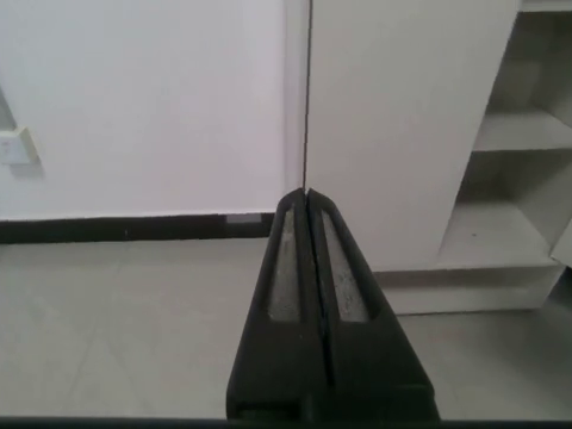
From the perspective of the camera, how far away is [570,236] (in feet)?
1.935

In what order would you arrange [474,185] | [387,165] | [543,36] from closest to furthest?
[387,165] → [543,36] → [474,185]

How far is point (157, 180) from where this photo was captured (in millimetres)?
728

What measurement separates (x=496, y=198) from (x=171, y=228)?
0.628 metres

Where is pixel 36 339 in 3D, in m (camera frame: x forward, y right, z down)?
(0.630, -0.421, 0.209)

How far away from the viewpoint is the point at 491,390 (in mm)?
605

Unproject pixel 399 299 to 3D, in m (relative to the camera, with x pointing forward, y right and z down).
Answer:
(0.691, 0.199, 0.150)

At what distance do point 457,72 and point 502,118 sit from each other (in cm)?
25.3

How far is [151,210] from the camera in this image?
0.764 metres

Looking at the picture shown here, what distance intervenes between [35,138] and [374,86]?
585mm

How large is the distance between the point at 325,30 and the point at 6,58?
520 mm

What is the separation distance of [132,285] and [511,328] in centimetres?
68.5

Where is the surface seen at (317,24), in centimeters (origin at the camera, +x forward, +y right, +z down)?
(38.3, 3.0, -18.6)

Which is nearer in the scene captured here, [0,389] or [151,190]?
[0,389]

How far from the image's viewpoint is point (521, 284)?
2.324 ft

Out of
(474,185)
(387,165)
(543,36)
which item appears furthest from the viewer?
(474,185)

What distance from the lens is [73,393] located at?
566mm

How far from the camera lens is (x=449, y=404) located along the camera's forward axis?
0.588m

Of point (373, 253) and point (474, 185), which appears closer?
point (373, 253)

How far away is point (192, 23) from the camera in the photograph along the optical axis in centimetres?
58.4

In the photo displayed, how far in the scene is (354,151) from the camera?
1.552ft

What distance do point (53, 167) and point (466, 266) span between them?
73.7 centimetres
